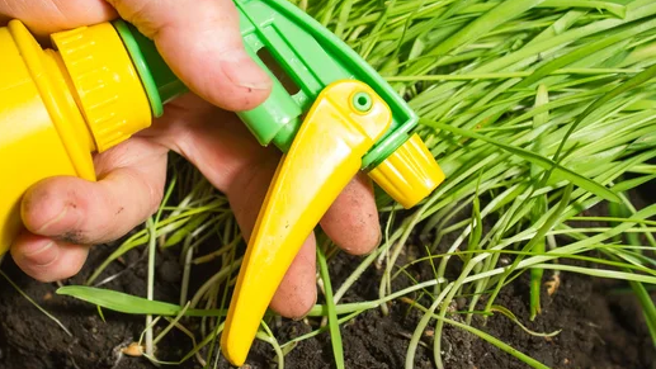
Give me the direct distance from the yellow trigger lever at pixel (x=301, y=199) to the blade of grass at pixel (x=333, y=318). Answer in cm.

~4.6 cm

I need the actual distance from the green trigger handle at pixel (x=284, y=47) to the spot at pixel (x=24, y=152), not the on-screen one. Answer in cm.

~7.9 cm

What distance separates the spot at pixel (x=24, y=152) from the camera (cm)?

~29.2 cm

